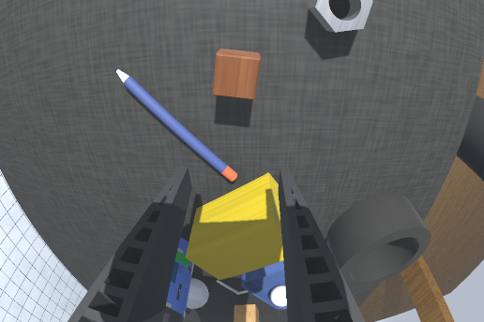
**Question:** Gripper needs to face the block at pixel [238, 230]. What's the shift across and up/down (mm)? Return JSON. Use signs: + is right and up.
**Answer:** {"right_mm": 1, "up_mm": -48}

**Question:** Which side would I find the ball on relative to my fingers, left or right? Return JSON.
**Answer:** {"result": "left"}

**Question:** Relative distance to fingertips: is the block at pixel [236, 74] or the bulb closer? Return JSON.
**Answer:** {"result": "block"}

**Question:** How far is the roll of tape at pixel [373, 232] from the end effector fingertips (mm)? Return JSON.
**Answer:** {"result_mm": 134}

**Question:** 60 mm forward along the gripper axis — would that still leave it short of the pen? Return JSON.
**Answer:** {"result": false}

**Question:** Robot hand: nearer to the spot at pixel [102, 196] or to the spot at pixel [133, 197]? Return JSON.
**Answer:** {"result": "spot at pixel [133, 197]"}

